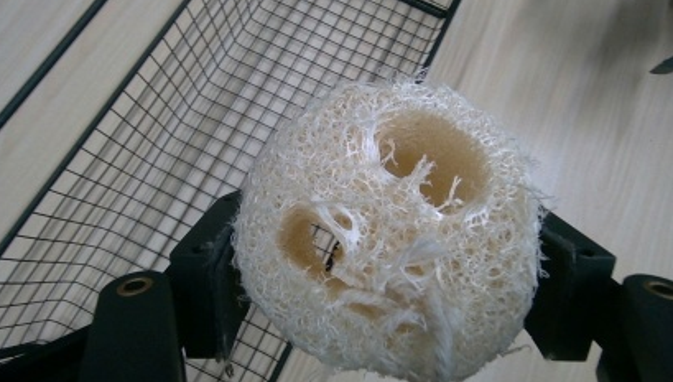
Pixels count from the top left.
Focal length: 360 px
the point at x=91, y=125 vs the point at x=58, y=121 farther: The point at x=58, y=121.
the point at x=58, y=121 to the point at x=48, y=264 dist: 10.7 centimeters.
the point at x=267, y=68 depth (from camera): 28.8 centimeters.
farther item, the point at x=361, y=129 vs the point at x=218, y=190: The point at x=218, y=190.
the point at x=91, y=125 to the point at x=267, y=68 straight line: 13.8 centimeters.
